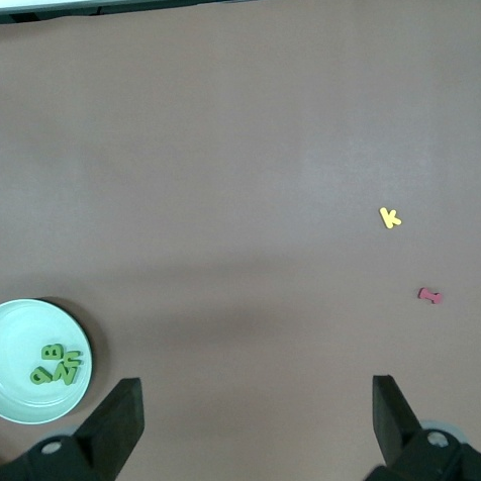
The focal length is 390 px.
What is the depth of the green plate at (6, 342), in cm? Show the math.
Physical size ≈ 20.1 cm
Edges: (28, 299), (28, 423)
Apparent size = 423 - 299 = 124 px
Depth = focal length · physical size / apparent size = 390 · 20.1 / 124 = 63.2 cm
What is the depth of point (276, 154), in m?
0.598
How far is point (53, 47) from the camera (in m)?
0.599
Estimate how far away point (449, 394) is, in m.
0.614
